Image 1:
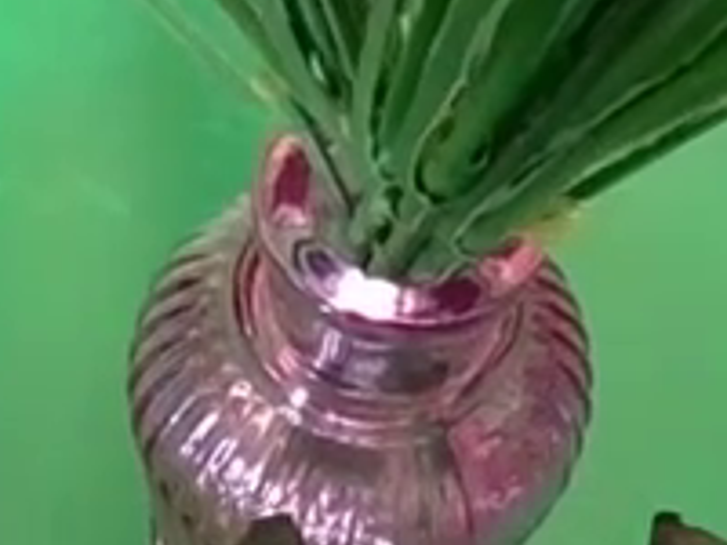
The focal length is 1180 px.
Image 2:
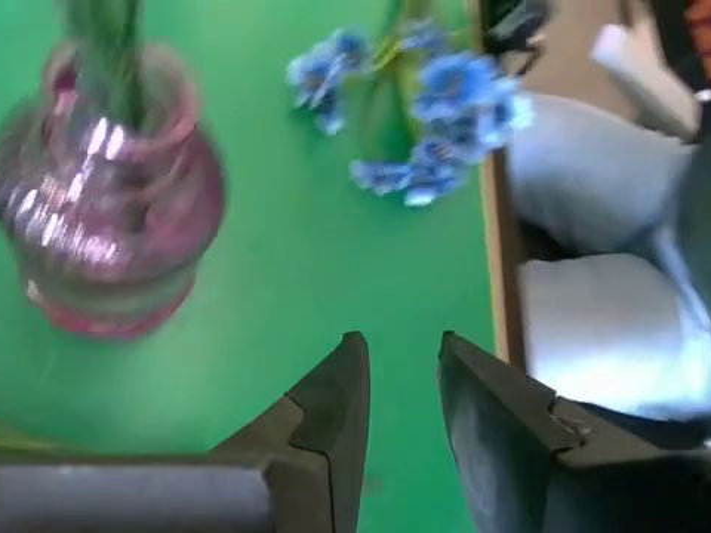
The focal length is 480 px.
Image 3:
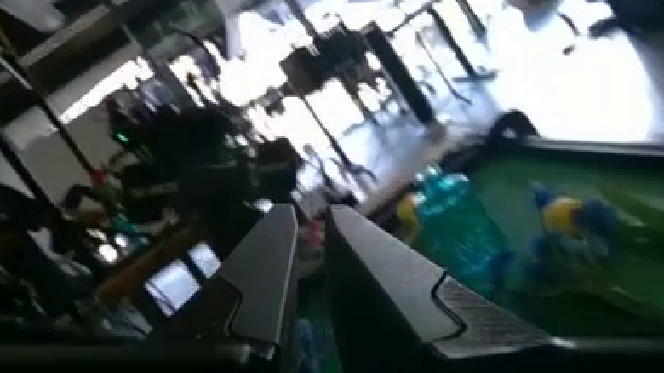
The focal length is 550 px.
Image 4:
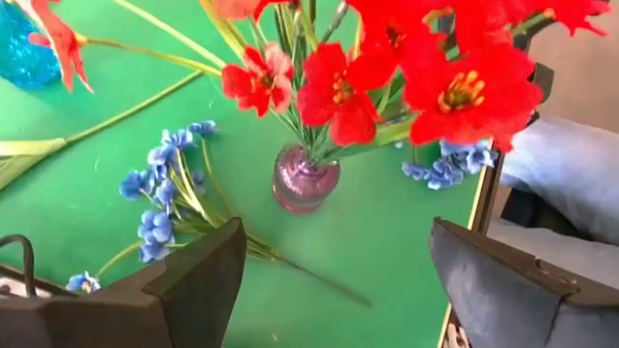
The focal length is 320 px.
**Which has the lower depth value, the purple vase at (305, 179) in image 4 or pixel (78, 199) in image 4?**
purple vase at (305, 179) in image 4

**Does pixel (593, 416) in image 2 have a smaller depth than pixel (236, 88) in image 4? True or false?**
True.

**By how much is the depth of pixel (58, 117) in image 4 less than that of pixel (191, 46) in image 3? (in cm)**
361

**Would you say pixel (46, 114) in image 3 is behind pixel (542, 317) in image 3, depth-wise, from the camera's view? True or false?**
True.

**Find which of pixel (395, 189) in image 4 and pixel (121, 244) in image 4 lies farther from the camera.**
pixel (395, 189) in image 4

